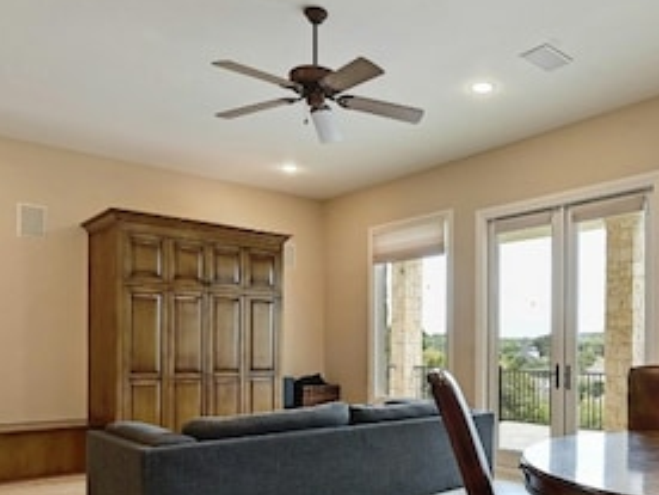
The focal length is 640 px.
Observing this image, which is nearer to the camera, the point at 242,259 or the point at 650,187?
the point at 650,187

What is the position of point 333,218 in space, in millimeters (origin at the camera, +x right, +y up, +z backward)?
(103, 283, -7450)

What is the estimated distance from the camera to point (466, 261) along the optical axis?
5541mm

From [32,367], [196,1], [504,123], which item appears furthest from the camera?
[32,367]

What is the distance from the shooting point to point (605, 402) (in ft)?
14.5

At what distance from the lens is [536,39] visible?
11.7ft

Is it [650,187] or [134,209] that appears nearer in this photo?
[650,187]

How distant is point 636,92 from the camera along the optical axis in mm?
4126

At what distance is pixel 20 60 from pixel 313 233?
3.63 meters

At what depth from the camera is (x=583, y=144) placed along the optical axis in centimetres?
467

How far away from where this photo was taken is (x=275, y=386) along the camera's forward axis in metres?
6.23

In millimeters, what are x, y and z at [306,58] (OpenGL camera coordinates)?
(-84, 1067, -4027)

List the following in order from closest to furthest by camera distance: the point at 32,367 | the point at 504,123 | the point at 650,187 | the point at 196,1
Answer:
the point at 196,1 < the point at 650,187 < the point at 504,123 < the point at 32,367

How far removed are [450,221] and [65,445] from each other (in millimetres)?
3768

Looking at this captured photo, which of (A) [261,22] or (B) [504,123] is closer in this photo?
(A) [261,22]

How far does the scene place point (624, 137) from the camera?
437 centimetres

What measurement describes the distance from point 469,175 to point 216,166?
2.42 metres

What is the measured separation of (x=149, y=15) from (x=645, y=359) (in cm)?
354

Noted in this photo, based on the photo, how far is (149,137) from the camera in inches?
228

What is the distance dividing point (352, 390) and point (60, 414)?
2692 mm

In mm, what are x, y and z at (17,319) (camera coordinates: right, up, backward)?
(-2509, -654, -5864)

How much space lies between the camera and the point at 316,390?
678cm

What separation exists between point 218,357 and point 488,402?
245 centimetres
